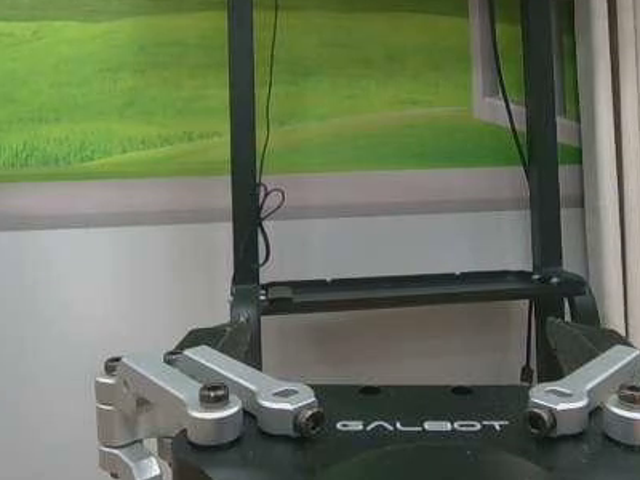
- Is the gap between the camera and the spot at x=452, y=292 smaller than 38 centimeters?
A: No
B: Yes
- A: No
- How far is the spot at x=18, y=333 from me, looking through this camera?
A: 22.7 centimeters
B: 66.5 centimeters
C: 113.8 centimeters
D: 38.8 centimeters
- C: 113.8 centimeters
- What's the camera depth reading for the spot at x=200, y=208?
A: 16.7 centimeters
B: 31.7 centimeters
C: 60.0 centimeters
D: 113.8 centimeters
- D: 113.8 centimeters
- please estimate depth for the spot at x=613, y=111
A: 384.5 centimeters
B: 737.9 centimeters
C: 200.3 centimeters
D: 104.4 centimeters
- D: 104.4 centimeters
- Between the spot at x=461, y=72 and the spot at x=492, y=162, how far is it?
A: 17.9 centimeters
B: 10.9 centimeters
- A: 17.9 centimeters
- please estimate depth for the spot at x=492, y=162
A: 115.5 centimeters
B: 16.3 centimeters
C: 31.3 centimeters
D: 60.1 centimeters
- A: 115.5 centimeters
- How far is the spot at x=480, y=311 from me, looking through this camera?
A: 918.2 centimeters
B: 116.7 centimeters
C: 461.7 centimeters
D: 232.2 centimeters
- B: 116.7 centimeters
